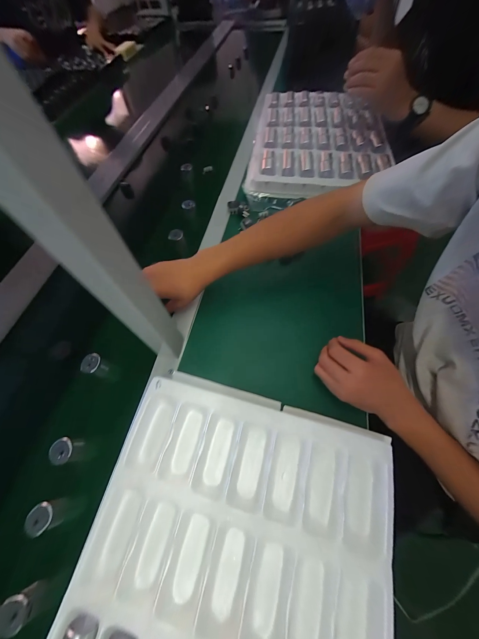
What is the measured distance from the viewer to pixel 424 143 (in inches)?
20.63

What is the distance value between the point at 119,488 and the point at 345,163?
71.1 centimetres

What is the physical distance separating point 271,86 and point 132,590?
55.26 inches

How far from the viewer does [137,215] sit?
2.099 ft

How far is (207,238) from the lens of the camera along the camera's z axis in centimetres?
65.3

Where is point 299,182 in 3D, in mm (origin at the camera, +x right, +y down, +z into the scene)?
(132, -301, 510)

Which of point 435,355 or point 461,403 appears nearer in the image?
point 461,403

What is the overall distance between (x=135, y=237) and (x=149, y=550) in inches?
26.36

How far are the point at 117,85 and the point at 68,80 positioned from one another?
0.429 m

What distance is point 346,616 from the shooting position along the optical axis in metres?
0.234

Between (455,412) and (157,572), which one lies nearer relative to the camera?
(157,572)

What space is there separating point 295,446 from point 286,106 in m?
0.859

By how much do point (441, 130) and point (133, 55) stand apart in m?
1.513

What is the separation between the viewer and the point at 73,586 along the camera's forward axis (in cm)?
24.6

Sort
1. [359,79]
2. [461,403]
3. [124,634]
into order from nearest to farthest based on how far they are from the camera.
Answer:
[124,634] < [461,403] < [359,79]

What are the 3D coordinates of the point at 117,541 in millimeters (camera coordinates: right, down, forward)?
(-139, 255, 266)

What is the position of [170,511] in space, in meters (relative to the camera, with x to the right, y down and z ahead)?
(-0.082, 0.230, 0.278)

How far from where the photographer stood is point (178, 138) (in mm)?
720

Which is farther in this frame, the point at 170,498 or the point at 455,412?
the point at 455,412

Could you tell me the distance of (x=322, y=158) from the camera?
528 millimetres

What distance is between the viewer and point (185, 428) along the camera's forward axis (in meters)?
0.324

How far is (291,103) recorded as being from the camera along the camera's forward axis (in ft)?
2.185

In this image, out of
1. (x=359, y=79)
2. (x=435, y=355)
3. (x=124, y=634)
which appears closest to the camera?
(x=124, y=634)
